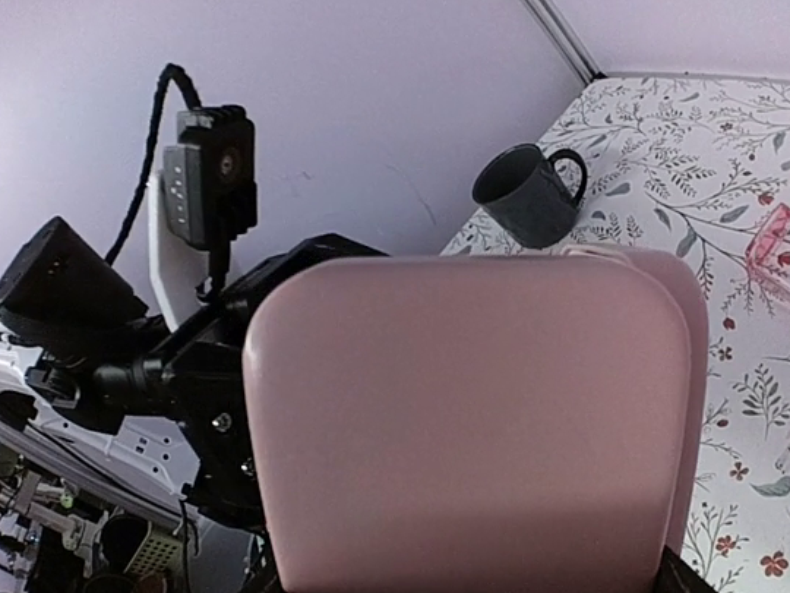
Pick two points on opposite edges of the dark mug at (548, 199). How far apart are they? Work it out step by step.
Real size ≈ 11.7 cm
Opposite edges: (501, 152), (574, 225)
Apparent size = √((574 − 501)² + (225 − 152)²) = 103 px
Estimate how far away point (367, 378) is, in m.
0.065
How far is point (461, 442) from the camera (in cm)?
6.7
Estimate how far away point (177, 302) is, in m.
0.190
